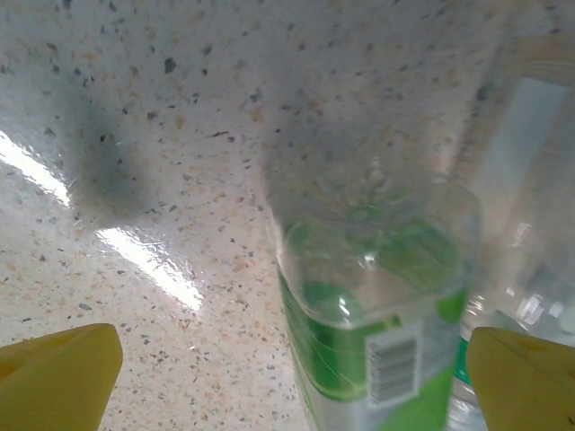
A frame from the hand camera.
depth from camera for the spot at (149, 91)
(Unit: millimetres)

102 millimetres.

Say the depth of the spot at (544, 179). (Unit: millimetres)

165 millimetres.

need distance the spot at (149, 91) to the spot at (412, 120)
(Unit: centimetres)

9.2 centimetres.

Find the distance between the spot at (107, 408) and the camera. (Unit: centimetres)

15.4 centimetres.

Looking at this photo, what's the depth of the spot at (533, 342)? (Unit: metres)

0.078 metres.

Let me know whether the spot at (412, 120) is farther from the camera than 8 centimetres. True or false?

True.

